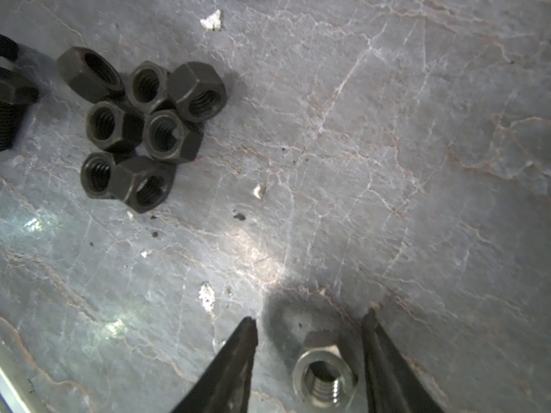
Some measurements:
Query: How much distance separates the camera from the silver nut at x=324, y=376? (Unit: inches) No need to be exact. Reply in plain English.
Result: It's roughly 4 inches from the lens.
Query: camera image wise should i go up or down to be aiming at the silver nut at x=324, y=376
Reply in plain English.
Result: I'd say down.
